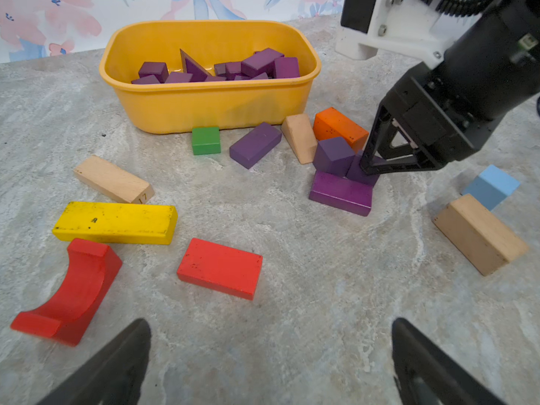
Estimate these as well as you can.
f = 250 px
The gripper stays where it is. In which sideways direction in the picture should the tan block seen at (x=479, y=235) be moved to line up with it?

left

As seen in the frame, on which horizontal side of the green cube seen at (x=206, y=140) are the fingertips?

right

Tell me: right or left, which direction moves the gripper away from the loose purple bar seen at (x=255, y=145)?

right

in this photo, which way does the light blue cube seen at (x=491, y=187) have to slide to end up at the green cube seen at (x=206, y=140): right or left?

left

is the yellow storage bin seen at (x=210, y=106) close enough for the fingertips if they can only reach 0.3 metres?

yep

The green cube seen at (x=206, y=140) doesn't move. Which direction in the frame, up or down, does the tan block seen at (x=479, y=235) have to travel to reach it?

up

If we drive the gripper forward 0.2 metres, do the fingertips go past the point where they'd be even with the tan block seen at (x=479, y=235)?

yep

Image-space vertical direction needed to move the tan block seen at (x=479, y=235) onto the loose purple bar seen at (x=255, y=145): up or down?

up

